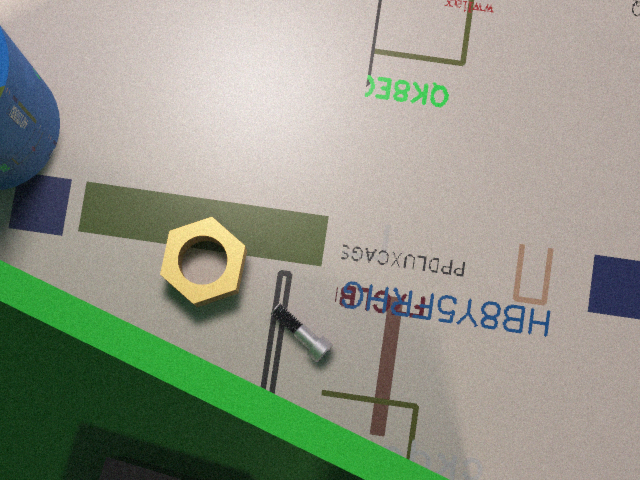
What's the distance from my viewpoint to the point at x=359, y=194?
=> The depth is 0.744 meters.
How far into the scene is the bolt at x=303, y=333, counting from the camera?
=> Depth: 0.724 meters.
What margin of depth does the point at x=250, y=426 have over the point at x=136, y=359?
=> Just about 0.212 meters.
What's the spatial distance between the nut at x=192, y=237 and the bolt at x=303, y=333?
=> Roughly 0.073 meters.
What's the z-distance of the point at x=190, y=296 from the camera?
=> 0.716 meters, roughly.
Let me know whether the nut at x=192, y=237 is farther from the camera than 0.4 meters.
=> Yes.
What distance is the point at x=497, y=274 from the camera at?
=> Somewhere near 0.738 meters.
